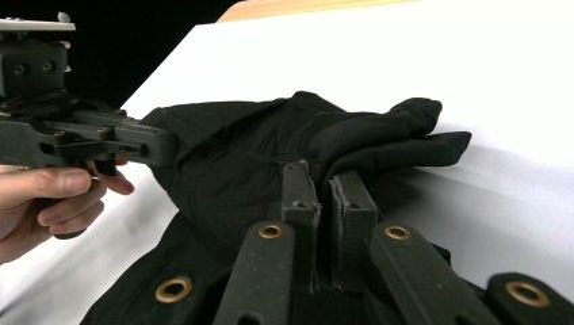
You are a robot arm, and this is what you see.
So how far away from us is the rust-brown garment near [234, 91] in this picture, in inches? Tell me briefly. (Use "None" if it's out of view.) None
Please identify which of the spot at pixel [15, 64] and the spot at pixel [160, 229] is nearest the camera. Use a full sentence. The nearer to the camera, of the spot at pixel [15, 64] and the spot at pixel [160, 229], is the spot at pixel [15, 64].
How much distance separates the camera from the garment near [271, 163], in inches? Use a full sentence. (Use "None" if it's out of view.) From where the picture was taken, the garment near [271, 163] is about 6.3 inches away.
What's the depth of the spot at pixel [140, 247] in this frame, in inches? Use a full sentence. In this image, the depth of the spot at pixel [140, 247] is roughly 10.7 inches.
